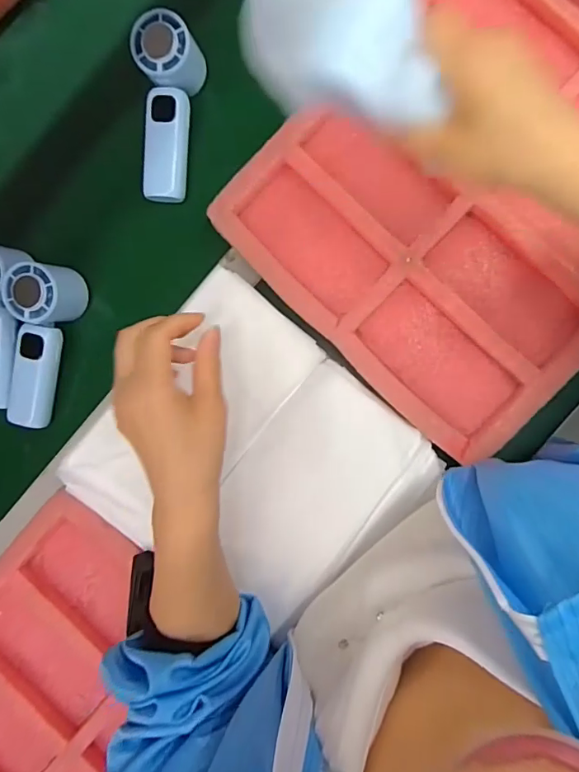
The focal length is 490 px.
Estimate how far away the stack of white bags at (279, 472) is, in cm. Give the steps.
Edges: (190, 296), (429, 500)
Actual size ≈ 27.4 cm
Size in pixels = sqrt((429 - 190)^2 + (500 - 296)^2) = 314 px
Depth = focal length * actual size / size in pixels = 490 * 27.4 / 314 = 42.8 cm
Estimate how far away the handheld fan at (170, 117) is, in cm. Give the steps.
Edges: (164, 8), (181, 203)
Actual size ≈ 18.7 cm
Size in pixels = sqrt((181 - 164)^2 + (203 - 8)^2) = 196 px
Depth = focal length * actual size / size in pixels = 490 * 18.7 / 196 = 46.8 cm
